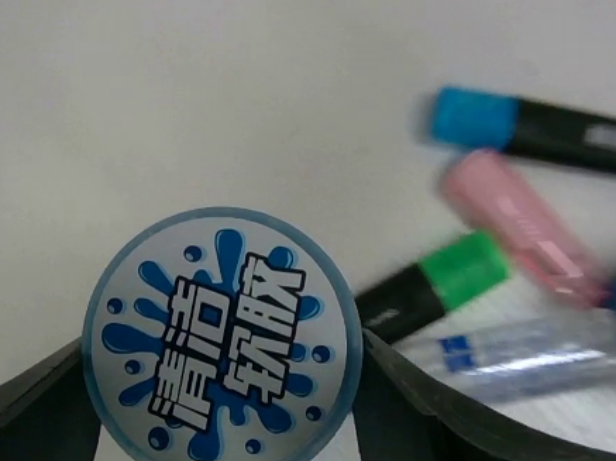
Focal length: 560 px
Give an estimate of the distance between the blue splash label at (222, 317) and the blue-capped marker at (472, 119). Use cm. Number only.
17.9
Next: overall length of the pink cap at (481, 186). Use cm. Number only.
8.5
I'm about to grab the pink cap at (481, 186). How wide is it in cm? Number only.
2.7
Pick the nearer of the blue splash label at (222, 317) and the pink cap at (481, 186).
blue splash label
